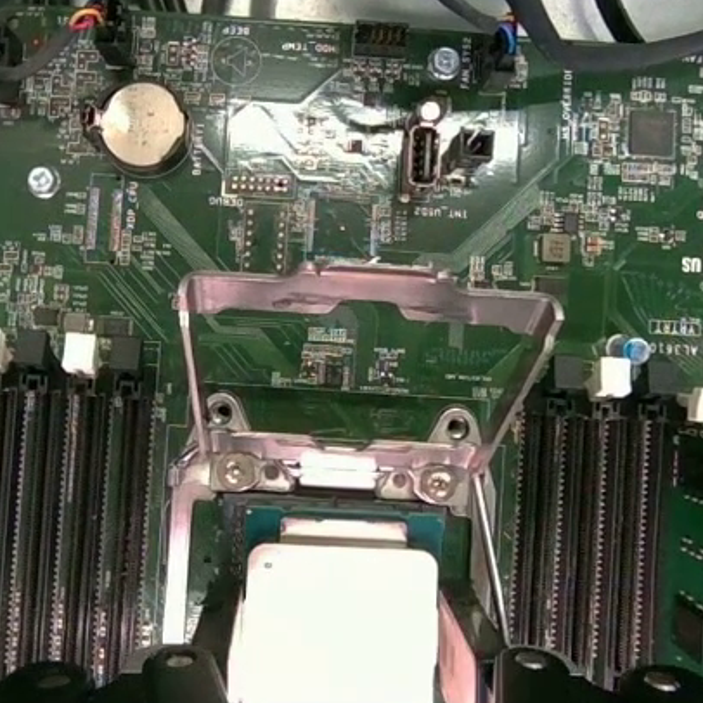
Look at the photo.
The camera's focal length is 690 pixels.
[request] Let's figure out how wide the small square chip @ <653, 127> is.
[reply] 1 centimetre
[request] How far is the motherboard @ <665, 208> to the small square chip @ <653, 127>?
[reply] 2 centimetres
